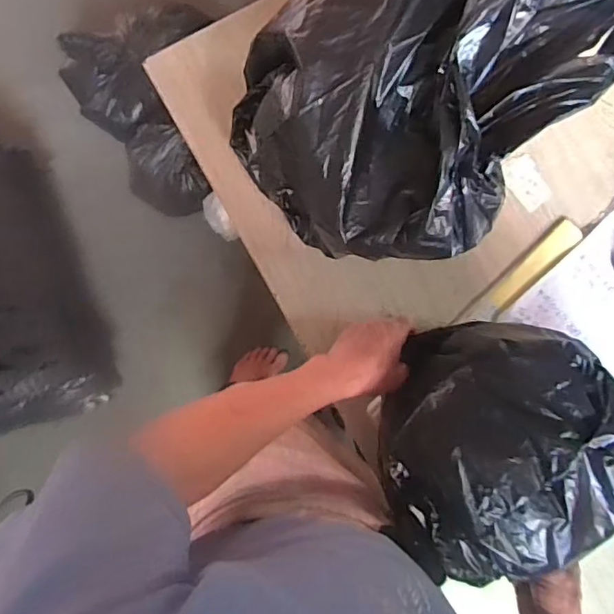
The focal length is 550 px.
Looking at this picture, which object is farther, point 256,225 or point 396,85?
point 256,225

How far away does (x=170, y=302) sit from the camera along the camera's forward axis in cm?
134.8

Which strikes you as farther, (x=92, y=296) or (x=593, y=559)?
(x=92, y=296)

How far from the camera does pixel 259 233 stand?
67.8 centimetres

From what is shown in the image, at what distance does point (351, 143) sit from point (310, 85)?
0.198ft

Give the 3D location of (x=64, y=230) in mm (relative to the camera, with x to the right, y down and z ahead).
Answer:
(-565, -180, 1306)

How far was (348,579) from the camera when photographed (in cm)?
34.0

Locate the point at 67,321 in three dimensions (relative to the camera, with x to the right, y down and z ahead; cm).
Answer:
(-55.9, 3.3, 131.2)

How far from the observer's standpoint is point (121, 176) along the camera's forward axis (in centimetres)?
133.9

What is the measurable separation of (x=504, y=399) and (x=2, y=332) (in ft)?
3.678

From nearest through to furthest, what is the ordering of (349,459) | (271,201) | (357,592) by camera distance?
1. (357,592)
2. (271,201)
3. (349,459)

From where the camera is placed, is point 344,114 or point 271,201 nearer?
point 344,114

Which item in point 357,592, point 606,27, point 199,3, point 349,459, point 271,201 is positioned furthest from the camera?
point 199,3

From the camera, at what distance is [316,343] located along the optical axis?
0.680 m

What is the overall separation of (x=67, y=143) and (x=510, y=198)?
1.118 meters

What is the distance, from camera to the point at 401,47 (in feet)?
1.543

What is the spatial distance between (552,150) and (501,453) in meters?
0.403

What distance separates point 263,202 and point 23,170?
2.705ft

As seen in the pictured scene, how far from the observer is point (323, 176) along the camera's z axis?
0.501 metres

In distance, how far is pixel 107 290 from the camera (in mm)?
1394

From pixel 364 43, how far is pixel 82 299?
3.573 feet

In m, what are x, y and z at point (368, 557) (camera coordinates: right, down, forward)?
(0.044, 0.178, 0.388)

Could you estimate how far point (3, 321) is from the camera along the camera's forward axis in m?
1.236
